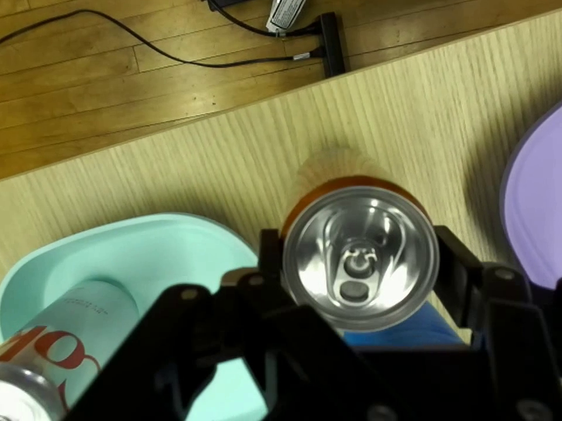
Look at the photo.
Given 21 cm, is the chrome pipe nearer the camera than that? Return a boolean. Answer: I can't tell, because I don't see any chrome pipe.
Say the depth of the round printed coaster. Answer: This image doesn't seem to have a round printed coaster in it.
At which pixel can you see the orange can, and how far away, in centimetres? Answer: <360, 258>, 14.6 cm
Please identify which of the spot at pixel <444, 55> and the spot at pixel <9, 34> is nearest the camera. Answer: The spot at pixel <444, 55>.
